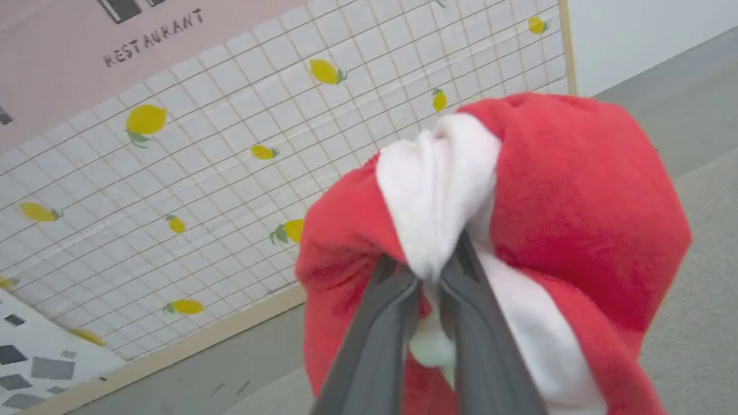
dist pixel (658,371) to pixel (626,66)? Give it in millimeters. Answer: 1034
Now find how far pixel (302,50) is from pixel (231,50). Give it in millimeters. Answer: 114
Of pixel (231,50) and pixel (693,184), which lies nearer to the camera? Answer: pixel (693,184)
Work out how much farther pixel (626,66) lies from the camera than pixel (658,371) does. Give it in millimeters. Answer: 725
